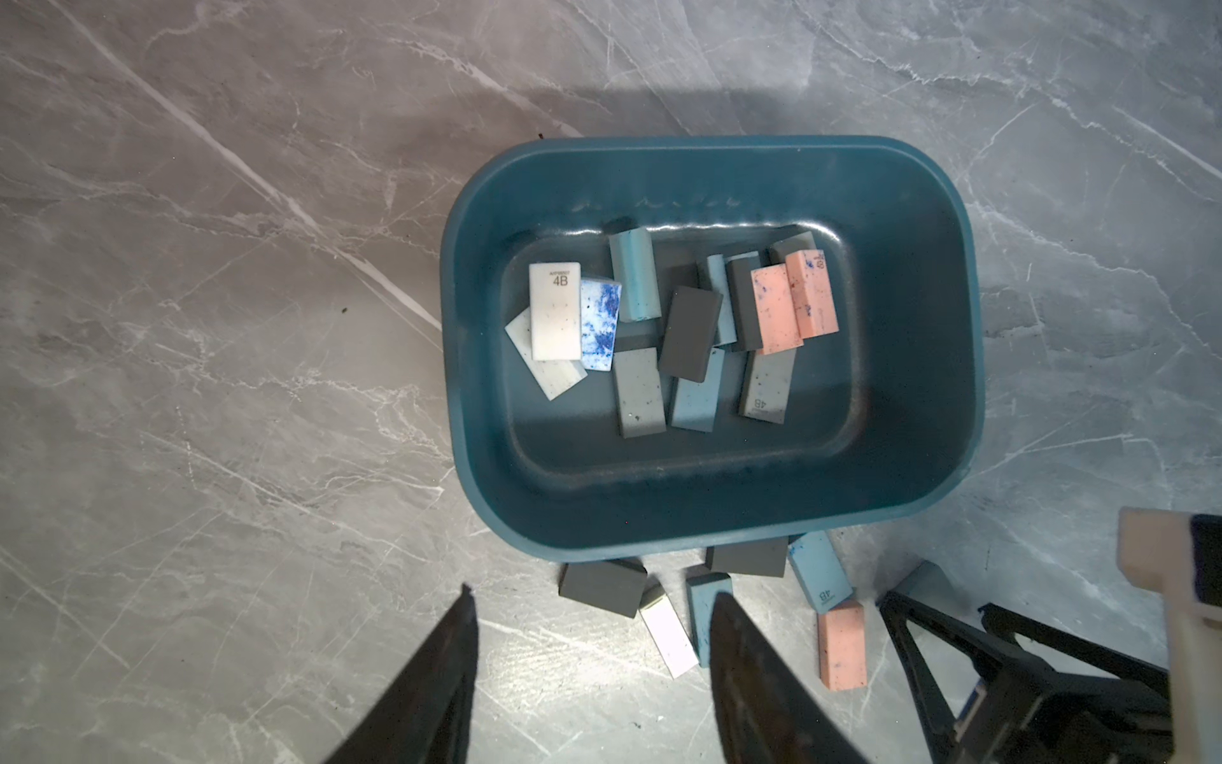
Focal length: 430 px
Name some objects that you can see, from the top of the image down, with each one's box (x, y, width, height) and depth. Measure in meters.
teal plastic bin: [440, 136, 543, 426], 0.247 m
blue eraser: [609, 228, 52, 95], 0.226 m
gray eraser: [768, 231, 49, 33], 0.246 m
pink eraser: [785, 250, 53, 89], 0.228 m
gray eraser: [726, 251, 37, 100], 0.217 m
blue eraser: [698, 254, 39, 92], 0.225 m
white eraser: [529, 262, 53, 99], 0.205 m
pink eraser: [751, 265, 52, 90], 0.233 m
blue eraser: [580, 278, 42, 93], 0.217 m
gray eraser: [658, 286, 64, 97], 0.221 m
white eraser: [505, 308, 82, 92], 0.224 m
gray eraser: [612, 348, 54, 90], 0.233 m
blue eraser: [670, 348, 55, 84], 0.237 m
gray eraser: [740, 348, 58, 76], 0.243 m
blue eraser: [789, 531, 64, 83], 0.250 m
gray eraser: [706, 537, 83, 40], 0.246 m
gray eraser: [559, 560, 88, 58], 0.235 m
white eraser: [640, 586, 59, 92], 0.236 m

